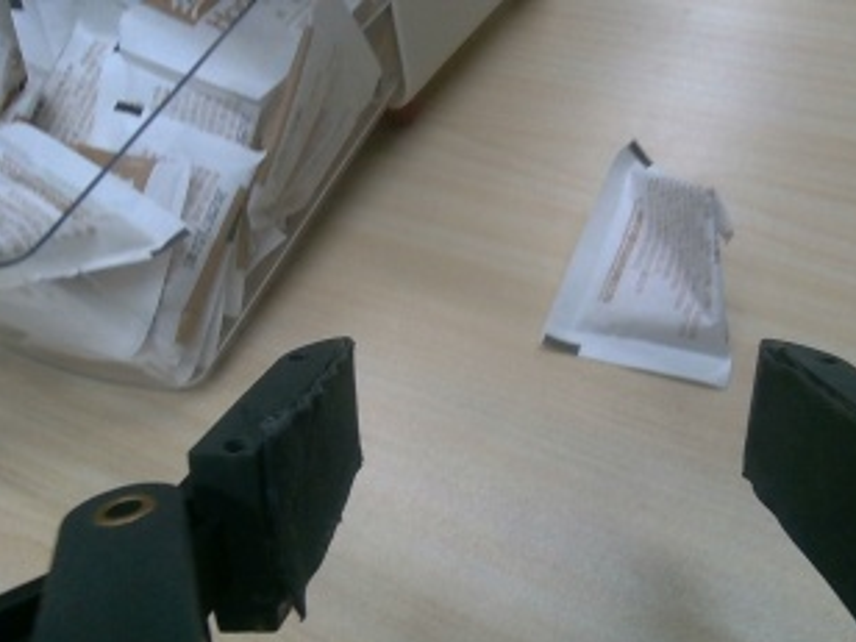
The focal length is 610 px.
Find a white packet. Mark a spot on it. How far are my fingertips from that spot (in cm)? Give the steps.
Where the fingertips would meet: at (544, 368), depth ≈ 11.2 cm
White packet: at (637, 312), depth ≈ 16.1 cm
Forward = object depth - fingertip depth = 16.1 - 11.2 = 4.9 cm
Right of the fingertips ≈ 2.9 cm
Down from the fingertips ≈ -1.2 cm
Straight-line distance = sqrt(forward^2 + right^2 + down^2) = sqrt(4.9^2 + 2.9^2 + (-1.2)^2) = 5.8 cm
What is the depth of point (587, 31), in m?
0.26
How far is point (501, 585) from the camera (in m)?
0.13
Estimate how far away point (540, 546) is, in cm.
13.2
